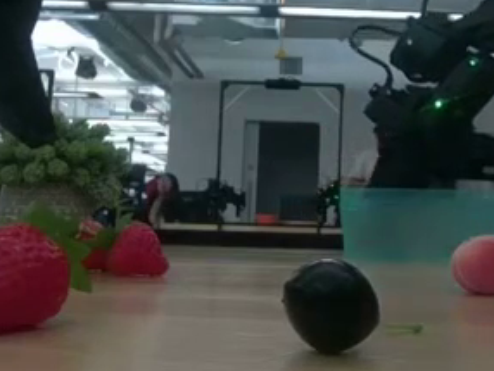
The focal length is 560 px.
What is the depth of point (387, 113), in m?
0.57
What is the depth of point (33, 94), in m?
0.33
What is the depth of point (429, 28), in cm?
67.0
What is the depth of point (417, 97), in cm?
63.7
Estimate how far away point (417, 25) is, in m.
0.68
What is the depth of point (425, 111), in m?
0.62
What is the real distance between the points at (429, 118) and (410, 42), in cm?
10.6
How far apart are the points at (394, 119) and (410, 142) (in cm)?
2.8
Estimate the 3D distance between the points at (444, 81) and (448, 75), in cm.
1.0
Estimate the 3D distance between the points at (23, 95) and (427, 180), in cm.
43.6
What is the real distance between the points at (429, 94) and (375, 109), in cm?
8.9
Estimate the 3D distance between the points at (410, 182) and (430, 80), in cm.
12.5
